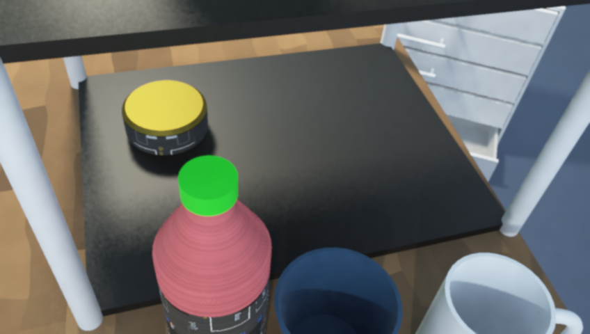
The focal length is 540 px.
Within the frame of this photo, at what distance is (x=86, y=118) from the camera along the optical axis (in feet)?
1.88

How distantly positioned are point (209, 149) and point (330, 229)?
15.4 cm

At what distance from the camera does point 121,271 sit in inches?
17.74

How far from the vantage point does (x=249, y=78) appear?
2.096ft

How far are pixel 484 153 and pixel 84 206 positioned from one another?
55.07 inches

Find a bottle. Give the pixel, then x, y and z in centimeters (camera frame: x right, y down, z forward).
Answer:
(212, 255), at (-4.4, 4.7, 28.5)

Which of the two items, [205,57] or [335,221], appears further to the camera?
[205,57]

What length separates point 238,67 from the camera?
0.65 meters

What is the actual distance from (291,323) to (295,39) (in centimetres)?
41.8

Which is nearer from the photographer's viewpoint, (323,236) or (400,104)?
(323,236)

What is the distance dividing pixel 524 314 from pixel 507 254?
127 mm

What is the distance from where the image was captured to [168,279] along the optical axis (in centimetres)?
29.7

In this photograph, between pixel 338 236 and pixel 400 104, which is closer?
pixel 338 236

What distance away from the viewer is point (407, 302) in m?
0.46

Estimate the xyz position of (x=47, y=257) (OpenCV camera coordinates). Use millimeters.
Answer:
(-161, 59, 349)

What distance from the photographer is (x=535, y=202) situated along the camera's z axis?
1.581 ft

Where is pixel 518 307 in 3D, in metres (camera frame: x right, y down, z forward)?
(0.163, 0.102, 0.391)

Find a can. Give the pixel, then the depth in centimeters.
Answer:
[165,117], 53.0 centimeters

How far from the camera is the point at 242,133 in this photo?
22.61 inches
